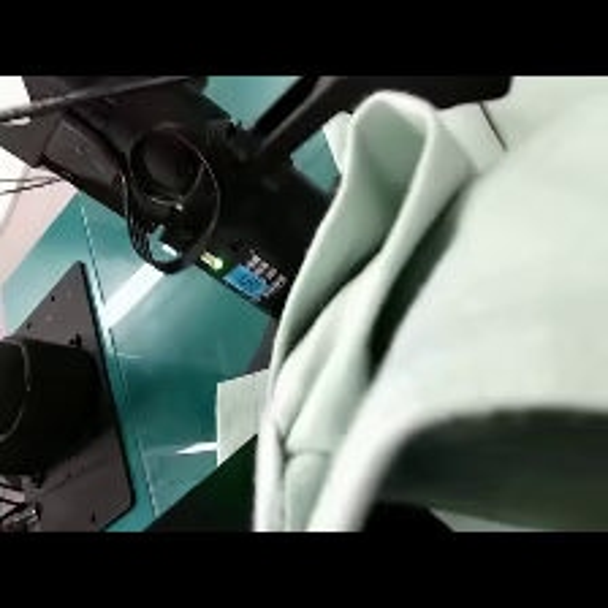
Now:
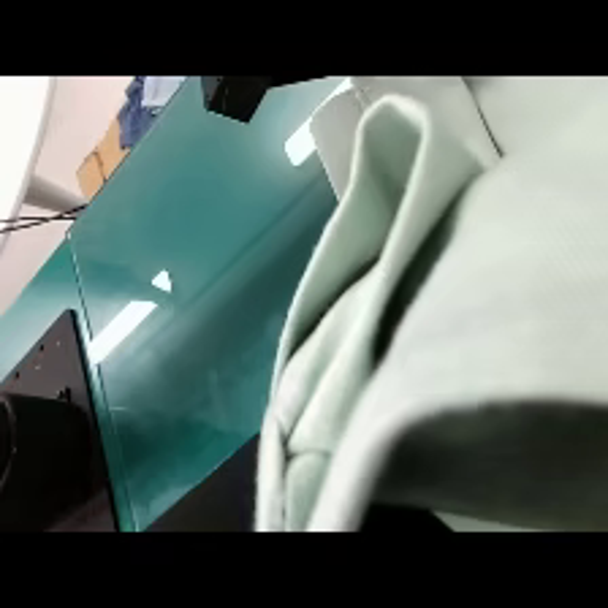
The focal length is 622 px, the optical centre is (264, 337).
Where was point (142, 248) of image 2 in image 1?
hidden
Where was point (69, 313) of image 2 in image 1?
[79, 265]
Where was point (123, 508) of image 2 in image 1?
[132, 446]
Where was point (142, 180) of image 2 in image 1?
hidden
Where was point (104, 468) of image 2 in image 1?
[112, 407]
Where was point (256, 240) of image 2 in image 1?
hidden
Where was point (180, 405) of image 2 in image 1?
[183, 347]
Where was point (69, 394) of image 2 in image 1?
[79, 341]
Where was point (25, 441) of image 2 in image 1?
[39, 381]
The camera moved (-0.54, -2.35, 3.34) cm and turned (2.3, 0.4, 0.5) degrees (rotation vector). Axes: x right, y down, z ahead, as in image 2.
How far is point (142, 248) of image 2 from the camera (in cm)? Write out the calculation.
In image 1: hidden, so can't triangulate
Depth ≈ 54.6 cm
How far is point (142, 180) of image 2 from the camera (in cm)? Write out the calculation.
In image 1: hidden, so can't triangulate
Depth ≈ 56.6 cm
